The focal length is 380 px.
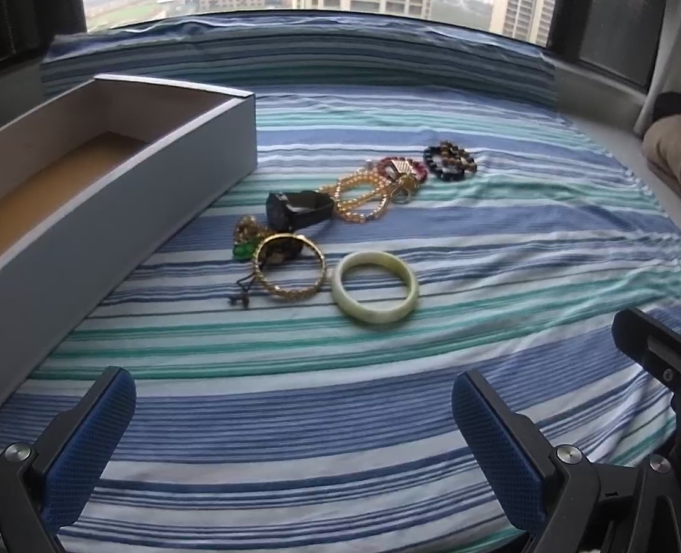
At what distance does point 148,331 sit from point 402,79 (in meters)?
0.685

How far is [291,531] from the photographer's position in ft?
0.620

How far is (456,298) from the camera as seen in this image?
0.331 m

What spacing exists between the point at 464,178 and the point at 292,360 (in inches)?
13.52

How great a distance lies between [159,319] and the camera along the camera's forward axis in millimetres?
280

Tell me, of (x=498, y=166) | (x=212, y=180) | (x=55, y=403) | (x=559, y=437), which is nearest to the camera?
(x=55, y=403)

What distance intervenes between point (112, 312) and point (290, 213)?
18.4 centimetres

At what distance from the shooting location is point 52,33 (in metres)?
0.540

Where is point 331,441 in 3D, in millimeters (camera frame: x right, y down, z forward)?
(-4, 109, 233)

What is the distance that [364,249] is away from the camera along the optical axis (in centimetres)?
36.2

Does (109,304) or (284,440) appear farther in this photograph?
(109,304)

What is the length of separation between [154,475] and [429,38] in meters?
0.831

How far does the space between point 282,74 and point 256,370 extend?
1.971ft

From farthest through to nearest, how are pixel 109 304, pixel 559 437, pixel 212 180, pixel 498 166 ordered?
pixel 498 166
pixel 212 180
pixel 109 304
pixel 559 437

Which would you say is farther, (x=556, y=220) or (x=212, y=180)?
(x=556, y=220)

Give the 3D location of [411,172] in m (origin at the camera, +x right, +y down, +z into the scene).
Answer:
(0.090, -0.127, 0.451)

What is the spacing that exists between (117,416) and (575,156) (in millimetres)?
766

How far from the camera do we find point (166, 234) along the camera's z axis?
33.7cm

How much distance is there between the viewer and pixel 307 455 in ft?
0.739

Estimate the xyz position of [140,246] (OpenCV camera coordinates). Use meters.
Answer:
(-0.179, -0.026, 0.307)

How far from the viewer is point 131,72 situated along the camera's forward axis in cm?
56.8

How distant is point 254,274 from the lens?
1.042 feet

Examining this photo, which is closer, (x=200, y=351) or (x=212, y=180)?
(x=200, y=351)
